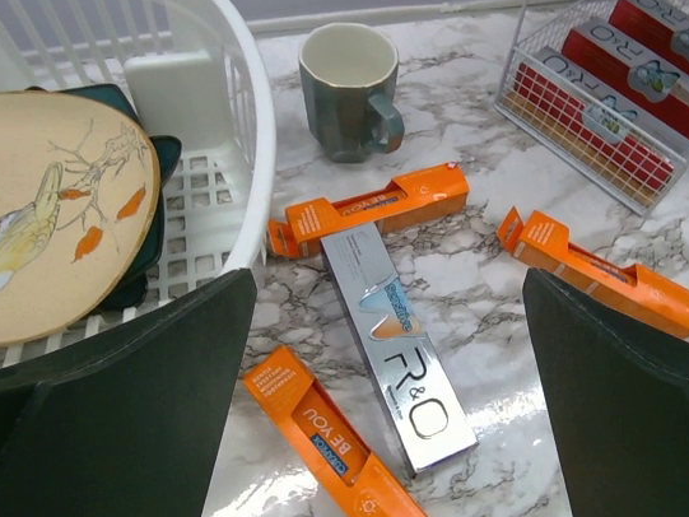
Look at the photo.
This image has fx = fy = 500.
Considering the white dish basket located at column 88, row 13 and the bird-painted plate located at column 77, row 176, the object farther from the gripper's fingertips is the white dish basket.
Carrying the white dish basket located at column 88, row 13 to the grey-green mug located at column 348, row 61 means a horizontal move to the right in the frame.
With the orange box located at column 280, row 383 as the reference, the white dish basket located at column 88, row 13 lies to the left in the picture.
